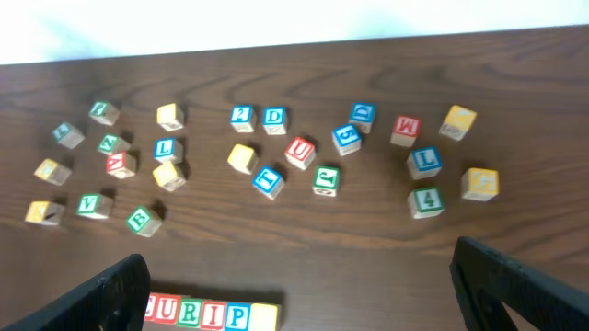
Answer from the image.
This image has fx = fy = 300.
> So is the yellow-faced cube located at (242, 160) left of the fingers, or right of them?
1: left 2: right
1: left
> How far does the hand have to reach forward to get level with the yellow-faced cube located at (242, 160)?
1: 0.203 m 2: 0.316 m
2: 0.316 m
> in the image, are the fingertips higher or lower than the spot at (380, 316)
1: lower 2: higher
2: higher
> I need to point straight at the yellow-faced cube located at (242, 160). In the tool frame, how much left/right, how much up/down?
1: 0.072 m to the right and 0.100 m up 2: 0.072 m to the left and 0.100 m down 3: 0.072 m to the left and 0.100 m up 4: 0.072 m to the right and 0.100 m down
2: 0.072 m to the left and 0.100 m down
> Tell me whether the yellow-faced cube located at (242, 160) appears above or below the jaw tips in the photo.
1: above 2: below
1: above
